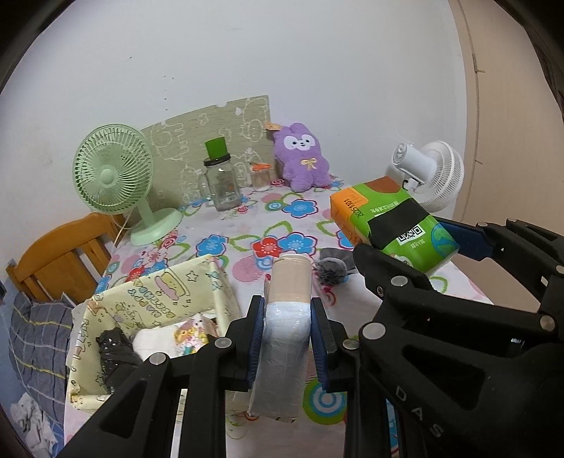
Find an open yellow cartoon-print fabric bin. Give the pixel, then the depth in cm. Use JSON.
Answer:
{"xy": [165, 292], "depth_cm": 23.4}

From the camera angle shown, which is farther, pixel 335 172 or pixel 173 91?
pixel 335 172

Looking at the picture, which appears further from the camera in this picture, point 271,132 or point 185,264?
point 271,132

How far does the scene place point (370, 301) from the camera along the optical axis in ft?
0.89

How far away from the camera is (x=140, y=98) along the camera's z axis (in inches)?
16.27

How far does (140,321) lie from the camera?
0.24 metres

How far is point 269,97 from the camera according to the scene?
539 millimetres

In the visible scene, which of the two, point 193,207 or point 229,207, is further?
point 193,207

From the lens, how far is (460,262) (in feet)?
3.47

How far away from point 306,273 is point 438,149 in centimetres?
81.4

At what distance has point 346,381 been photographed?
0.06 meters

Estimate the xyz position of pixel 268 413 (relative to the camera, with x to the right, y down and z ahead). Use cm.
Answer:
(-0.7, 7.6, 7.7)

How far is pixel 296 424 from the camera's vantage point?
16.0 cm

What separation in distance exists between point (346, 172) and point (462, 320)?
78.4 cm

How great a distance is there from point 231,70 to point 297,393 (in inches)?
27.67

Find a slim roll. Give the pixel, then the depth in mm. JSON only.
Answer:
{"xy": [285, 328], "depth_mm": 101}

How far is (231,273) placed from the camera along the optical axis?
356 millimetres

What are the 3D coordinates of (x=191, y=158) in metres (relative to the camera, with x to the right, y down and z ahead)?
(-0.279, -0.267, 0.576)

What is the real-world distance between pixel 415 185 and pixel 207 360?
83.1cm
